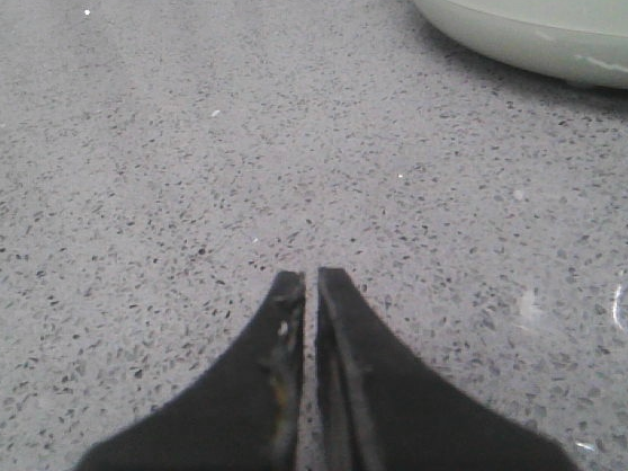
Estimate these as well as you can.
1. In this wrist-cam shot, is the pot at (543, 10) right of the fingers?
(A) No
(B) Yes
B
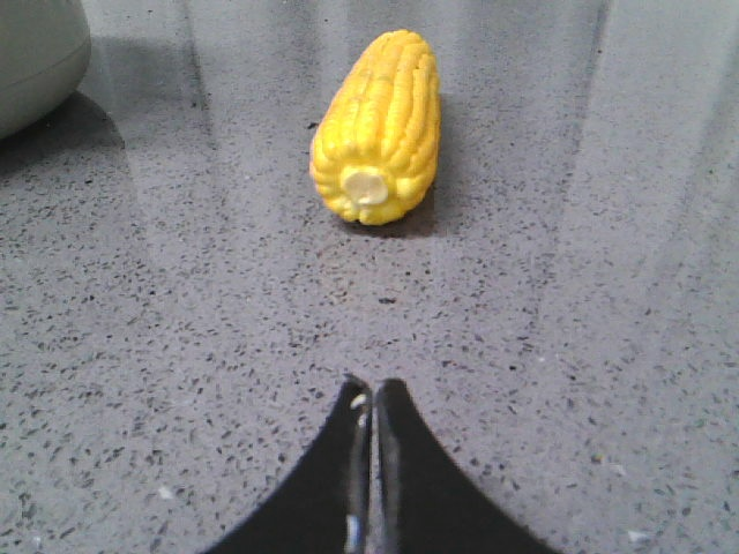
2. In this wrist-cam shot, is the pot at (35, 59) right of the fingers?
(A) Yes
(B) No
B
